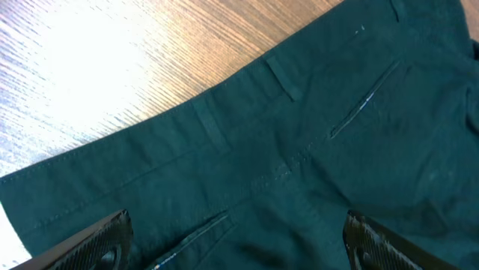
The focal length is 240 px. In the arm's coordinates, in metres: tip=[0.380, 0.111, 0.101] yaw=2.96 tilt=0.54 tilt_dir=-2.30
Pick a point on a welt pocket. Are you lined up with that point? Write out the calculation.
Welt pocket: at (187, 255)
Spot straight below the gripper: (197, 175)
Offset right in the image ≈ -0.008 m
Offset up in the image ≈ -0.066 m
Image right, in the arm's axes = (cos(yaw), sin(yaw)) = (cos(2.96), sin(2.96)) = (-0.984, 0.181)
Image up, in the arm's axes = (-sin(yaw), cos(yaw)) = (-0.181, -0.984)
Move = offset right × image right + offset up × image up = -0.008 × (-0.984, 0.181) + (-0.066) × (-0.181, -0.984) = (0.020, 0.063) m
New position = tip + move = (0.380, 0.111) + (0.020, 0.063) = (0.400, 0.174) m
Length of the move = √(0.020² + 0.063²) = 0.066 m
Lined up (within 0.02 m)? 0.066 ≥ 0.02, so no
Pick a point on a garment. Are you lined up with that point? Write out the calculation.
Garment: at (334, 130)
Spot straight below the gripper: (197, 175)
Offset right in the image ≈ 0.136 m
Offset up in the image ≈ 0.040 m
Image right, in the arm's axes = (cos(yaw), sin(yaw)) = (cos(2.96), sin(2.96)) = (-0.984, 0.181)
Image up, in the arm's axes = (-sin(yaw), cos(yaw)) = (-0.181, -0.984)
Move = offset right × image right + offset up × image up = 0.136 × (-0.984, 0.181) + 0.040 × (-0.181, -0.984) = (-0.141, -0.015) m
New position = tip + move = (0.380, 0.111) + (-0.141, -0.015) = (0.239, 0.096) m
Length of the move = √((-0.141)² + (-0.015)²) = 0.142 m
Lined up (within 0.02 m)? 0.142 ≥ 0.02, so no
